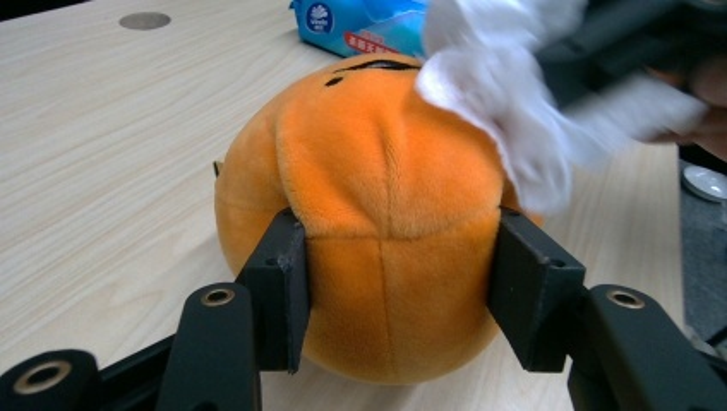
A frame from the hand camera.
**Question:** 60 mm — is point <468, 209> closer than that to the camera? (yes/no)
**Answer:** no

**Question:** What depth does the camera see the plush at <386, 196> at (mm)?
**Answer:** approximately 81 mm

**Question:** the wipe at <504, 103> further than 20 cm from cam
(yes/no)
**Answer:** no

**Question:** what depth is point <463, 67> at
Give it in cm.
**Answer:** approximately 9.4 cm

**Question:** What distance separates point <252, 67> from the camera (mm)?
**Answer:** approximately 343 mm

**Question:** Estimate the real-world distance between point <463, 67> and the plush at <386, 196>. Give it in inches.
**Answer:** approximately 1.6 in

